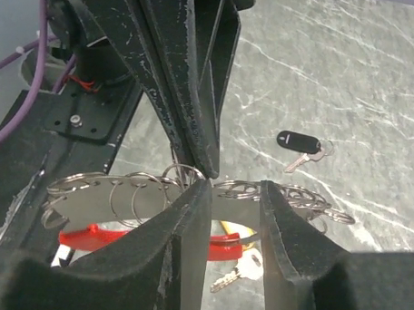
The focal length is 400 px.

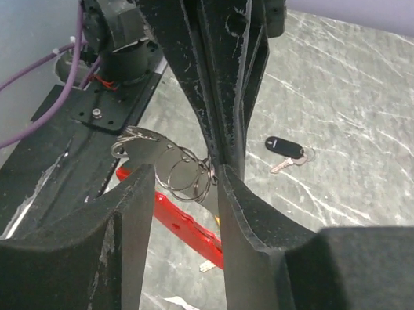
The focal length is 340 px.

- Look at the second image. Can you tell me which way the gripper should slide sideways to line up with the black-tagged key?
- Right
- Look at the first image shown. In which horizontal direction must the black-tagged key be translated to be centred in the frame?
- Left
